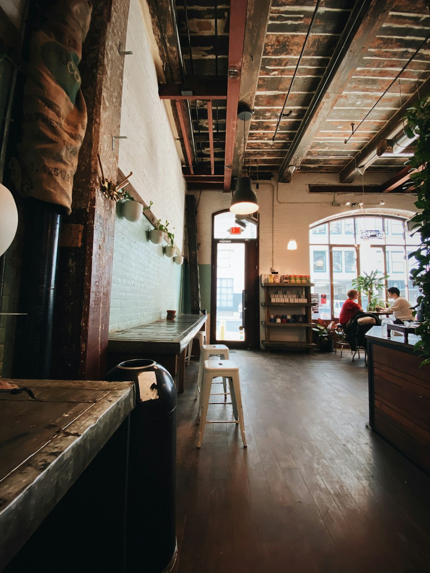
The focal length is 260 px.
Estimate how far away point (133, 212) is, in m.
2.17
